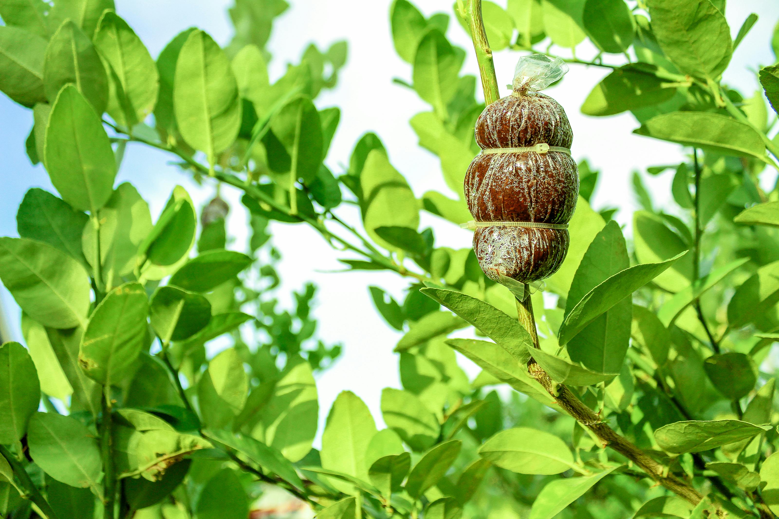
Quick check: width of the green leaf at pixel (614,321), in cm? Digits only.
3.8
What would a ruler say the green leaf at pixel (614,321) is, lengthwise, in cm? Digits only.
8.7
